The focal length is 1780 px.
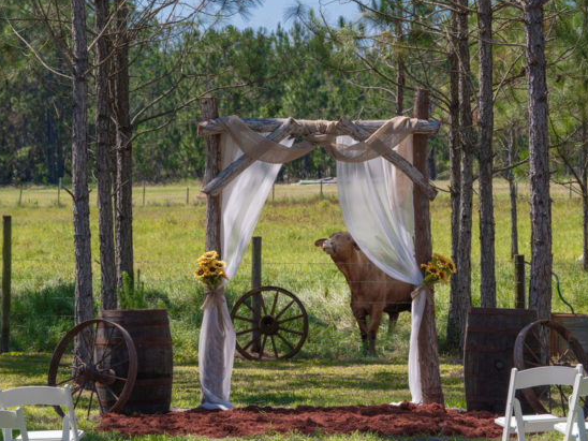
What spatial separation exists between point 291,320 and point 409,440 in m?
11.5

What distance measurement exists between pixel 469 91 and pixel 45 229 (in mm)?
37538

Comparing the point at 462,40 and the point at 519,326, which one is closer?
the point at 519,326

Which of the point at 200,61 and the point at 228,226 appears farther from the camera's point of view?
the point at 200,61

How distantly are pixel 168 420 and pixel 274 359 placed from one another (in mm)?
9341

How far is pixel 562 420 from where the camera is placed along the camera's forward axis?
11.8m

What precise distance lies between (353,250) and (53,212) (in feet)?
155

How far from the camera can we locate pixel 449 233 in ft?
168

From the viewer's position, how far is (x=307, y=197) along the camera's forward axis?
241 ft

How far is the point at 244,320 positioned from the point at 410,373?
7581 mm

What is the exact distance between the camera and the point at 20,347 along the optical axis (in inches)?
984

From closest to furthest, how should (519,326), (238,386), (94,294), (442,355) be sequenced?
(519,326), (238,386), (442,355), (94,294)

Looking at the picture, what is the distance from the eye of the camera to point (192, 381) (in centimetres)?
2062

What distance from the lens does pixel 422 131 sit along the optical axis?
722 inches

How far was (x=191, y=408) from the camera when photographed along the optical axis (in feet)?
56.5

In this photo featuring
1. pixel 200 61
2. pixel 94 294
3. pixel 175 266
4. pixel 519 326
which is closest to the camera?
pixel 519 326

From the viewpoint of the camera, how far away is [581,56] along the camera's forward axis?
26.0 m

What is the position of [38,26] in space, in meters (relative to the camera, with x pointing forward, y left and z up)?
(19.79, 2.84, 2.16)

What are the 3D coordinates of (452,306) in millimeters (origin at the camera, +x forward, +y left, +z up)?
(24174, -2144, -1163)

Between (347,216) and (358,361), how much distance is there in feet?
18.3

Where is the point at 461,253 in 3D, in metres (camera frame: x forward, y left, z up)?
(23.14, -2.18, -0.43)

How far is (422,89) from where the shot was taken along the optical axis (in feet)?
61.1

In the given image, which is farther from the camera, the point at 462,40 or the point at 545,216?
the point at 462,40
